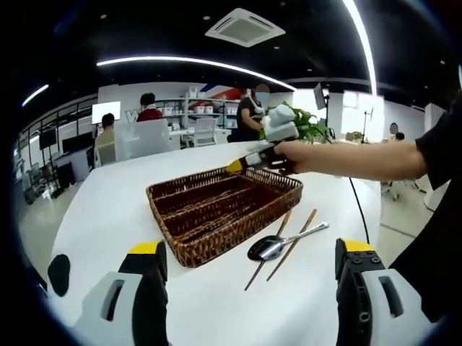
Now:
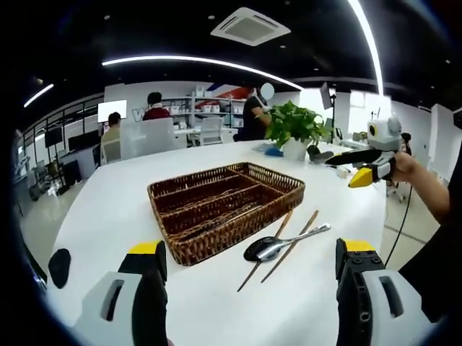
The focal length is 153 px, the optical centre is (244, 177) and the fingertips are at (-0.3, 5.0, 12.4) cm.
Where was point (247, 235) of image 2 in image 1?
[249, 235]
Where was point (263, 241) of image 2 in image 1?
[265, 240]
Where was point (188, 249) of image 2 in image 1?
[193, 251]
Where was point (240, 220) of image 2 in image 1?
[243, 220]
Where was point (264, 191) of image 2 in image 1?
[263, 191]
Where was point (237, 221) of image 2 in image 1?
[240, 221]
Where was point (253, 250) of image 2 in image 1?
[255, 250]
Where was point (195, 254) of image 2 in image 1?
[200, 256]
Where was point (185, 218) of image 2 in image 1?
[187, 219]
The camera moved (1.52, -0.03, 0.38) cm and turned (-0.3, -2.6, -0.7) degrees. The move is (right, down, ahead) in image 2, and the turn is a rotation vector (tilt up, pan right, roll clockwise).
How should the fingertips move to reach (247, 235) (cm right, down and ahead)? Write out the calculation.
Match in image 1: (249, 235)
Lens distortion: small
With the camera's turn undone = (249, 235) rotated by (0.3, 2.6, 0.7) degrees = (255, 234)
Disparity in x = 255 - 247 = 8 px, too small to triangulate
Depth by eye ≈ 26.4 cm
Right of the camera ≈ 0.5 cm
Down from the camera ≈ 10.6 cm
From the fingertips = (right, down, depth) - fingertips = (0.5, 10.6, 26.4) - (-0.3, 5.0, 12.4) = (0.8, 5.6, 14.0) cm
Between the fingers? no
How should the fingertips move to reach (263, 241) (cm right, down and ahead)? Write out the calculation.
Match in image 1: (265, 240)
Lens distortion: small
With the camera's turn undone = (265, 240) rotated by (0.3, 2.6, 0.7) degrees = (271, 240)
Disparity in x = 271 - 263 = 8 px, too small to triangulate
Depth by eye ≈ 24.4 cm
Right of the camera ≈ 3.3 cm
Down from the camera ≈ 11.0 cm
From the fingertips = (right, down, depth) - fingertips = (3.3, 11.0, 24.4) - (-0.3, 5.0, 12.4) = (3.6, 6.0, 12.0) cm
Between the fingers? no
